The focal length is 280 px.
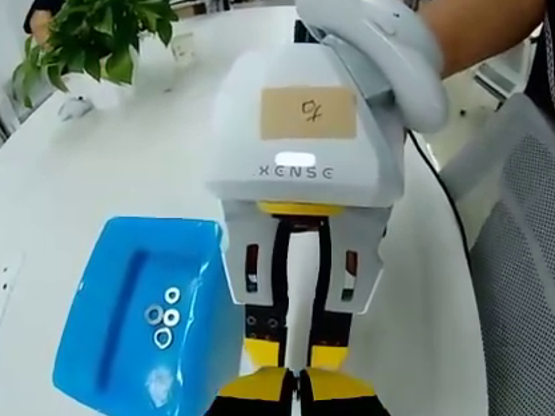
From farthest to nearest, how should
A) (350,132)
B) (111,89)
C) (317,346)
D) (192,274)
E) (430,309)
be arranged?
(111,89) > (192,274) > (430,309) > (317,346) > (350,132)

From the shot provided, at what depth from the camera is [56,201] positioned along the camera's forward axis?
1.142ft

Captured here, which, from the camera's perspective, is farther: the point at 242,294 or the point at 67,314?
the point at 67,314

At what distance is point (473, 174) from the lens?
288 millimetres

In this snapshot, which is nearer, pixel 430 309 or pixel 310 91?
pixel 310 91

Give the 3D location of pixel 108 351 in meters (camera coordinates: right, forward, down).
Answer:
(-0.159, 0.200, 0.126)

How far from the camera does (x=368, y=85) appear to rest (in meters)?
0.075

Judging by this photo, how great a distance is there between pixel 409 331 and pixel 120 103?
68.2 centimetres

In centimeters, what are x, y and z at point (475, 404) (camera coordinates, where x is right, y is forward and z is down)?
(16.7, 14.8, 16.2)

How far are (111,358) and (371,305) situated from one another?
243mm

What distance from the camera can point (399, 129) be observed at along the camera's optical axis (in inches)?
3.71

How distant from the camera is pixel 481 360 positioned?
17.4 centimetres

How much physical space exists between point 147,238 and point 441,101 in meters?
0.258

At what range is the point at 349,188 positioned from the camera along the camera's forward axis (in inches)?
2.92

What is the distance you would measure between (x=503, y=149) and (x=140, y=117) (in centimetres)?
58.1

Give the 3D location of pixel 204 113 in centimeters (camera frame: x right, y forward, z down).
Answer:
(-12.6, 45.3, -16.4)

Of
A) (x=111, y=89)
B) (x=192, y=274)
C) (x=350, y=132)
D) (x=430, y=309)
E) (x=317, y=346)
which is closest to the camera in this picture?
(x=350, y=132)

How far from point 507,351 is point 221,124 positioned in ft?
1.036

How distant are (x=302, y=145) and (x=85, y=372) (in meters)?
0.254

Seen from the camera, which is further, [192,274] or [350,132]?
[192,274]

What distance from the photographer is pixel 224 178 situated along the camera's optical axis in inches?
3.11

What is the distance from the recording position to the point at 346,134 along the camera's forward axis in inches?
2.82

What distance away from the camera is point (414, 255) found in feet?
0.828
